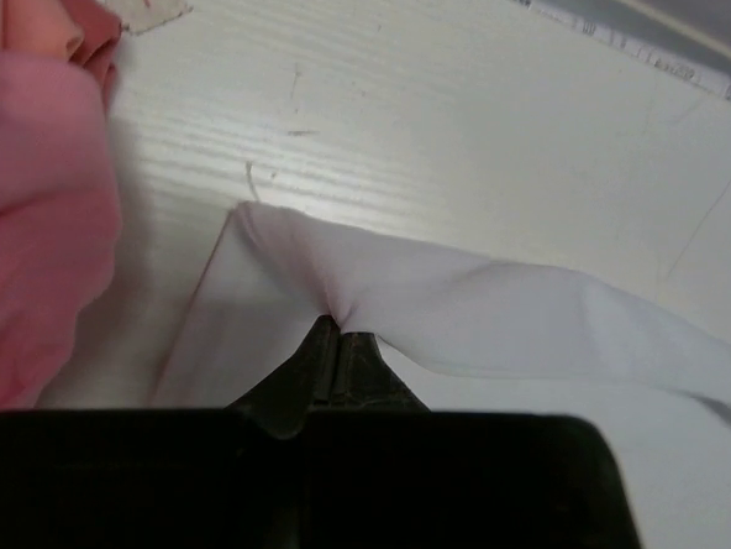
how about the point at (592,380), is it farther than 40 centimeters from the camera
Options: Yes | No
No
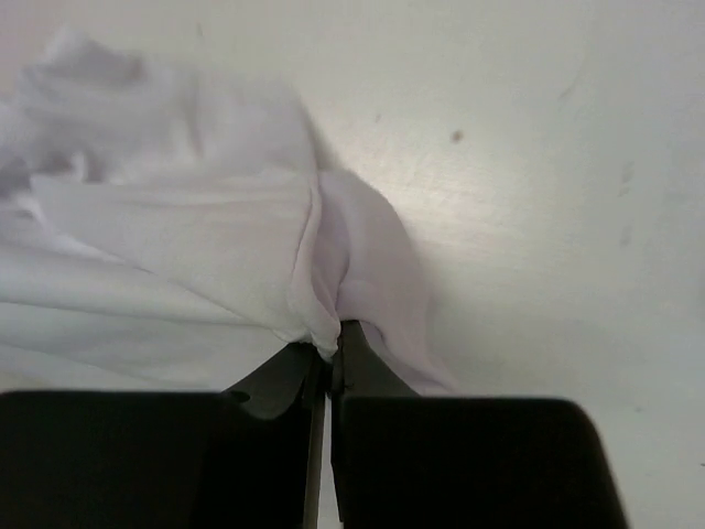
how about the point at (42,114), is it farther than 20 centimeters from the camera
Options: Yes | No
Yes
